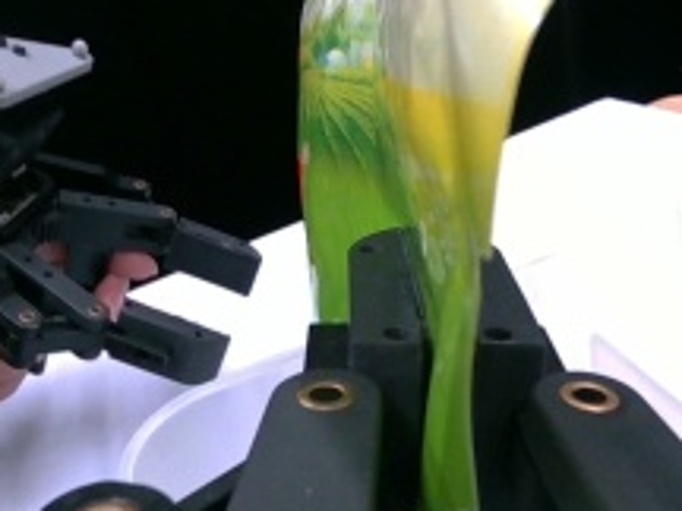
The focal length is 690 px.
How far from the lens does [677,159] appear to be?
0.430 meters

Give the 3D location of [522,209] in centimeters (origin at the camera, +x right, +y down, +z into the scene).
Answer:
(11.3, -2.8, 42.3)

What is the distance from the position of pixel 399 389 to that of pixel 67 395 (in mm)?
329

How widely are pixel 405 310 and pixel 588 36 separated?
129.1 cm

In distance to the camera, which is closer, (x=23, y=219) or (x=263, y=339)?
(x=23, y=219)

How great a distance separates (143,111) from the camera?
99.4cm

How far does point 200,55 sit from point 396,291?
3.164ft

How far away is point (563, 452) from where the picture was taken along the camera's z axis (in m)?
0.064

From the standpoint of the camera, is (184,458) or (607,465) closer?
(607,465)

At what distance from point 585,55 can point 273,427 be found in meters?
1.318

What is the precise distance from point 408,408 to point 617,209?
0.352 meters

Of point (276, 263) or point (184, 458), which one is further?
point (276, 263)

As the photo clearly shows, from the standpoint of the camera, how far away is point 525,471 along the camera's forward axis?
2.90 inches

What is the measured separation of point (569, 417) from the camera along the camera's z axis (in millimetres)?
68

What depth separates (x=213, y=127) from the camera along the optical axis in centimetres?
103.7

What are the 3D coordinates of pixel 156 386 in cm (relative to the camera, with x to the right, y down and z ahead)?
(-9.5, 6.8, 35.6)

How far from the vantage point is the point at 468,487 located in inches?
2.81

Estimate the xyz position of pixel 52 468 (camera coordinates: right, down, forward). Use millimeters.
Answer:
(-134, 100, 321)

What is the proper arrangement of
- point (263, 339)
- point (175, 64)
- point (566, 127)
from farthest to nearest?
point (175, 64), point (566, 127), point (263, 339)

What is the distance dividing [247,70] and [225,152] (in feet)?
0.420

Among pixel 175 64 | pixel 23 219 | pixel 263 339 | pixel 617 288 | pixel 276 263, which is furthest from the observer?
pixel 175 64

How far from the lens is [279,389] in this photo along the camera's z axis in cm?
7.5

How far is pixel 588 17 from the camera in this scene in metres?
1.215
